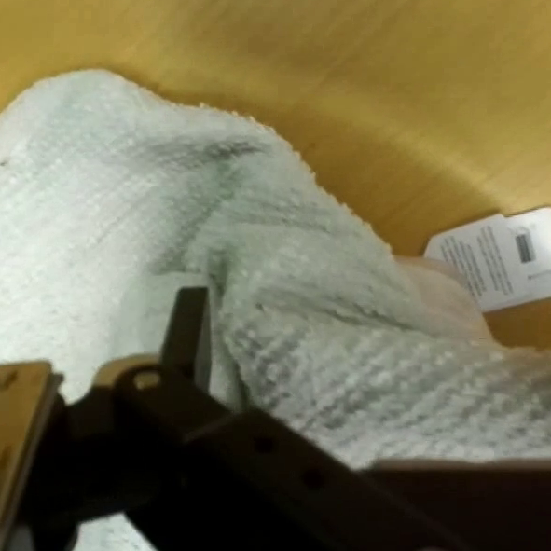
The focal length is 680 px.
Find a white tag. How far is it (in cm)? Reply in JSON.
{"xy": [506, 259], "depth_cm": 24.0}
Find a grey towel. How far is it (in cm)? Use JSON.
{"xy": [83, 229], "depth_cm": 24.0}
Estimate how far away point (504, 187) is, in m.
0.234
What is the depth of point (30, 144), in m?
0.235
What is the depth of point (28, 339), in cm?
25.4
